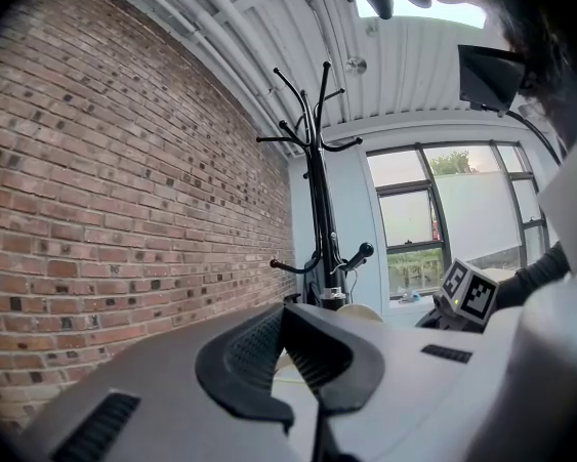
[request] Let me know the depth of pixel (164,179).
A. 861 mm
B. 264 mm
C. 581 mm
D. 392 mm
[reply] C
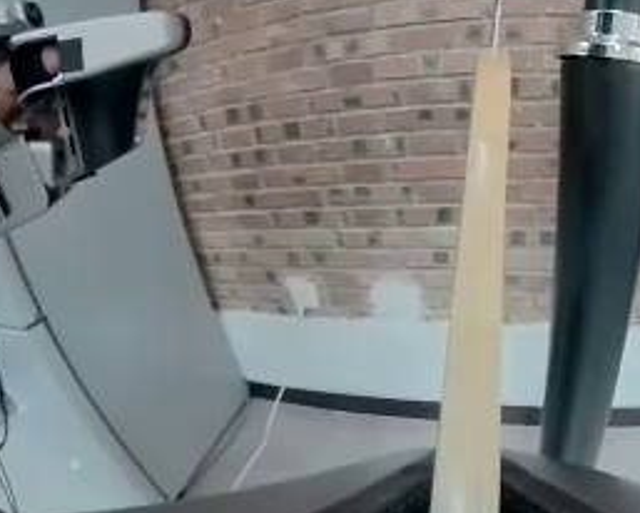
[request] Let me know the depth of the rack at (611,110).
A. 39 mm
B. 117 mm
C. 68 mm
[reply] B
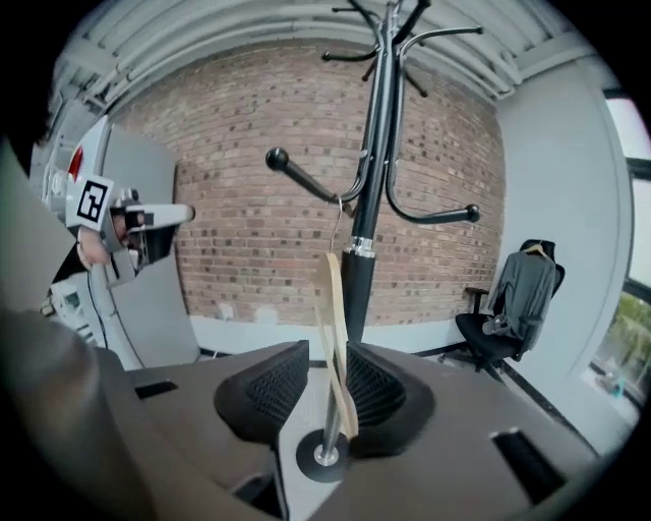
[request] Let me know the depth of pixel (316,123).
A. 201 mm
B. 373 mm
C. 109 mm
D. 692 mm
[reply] D
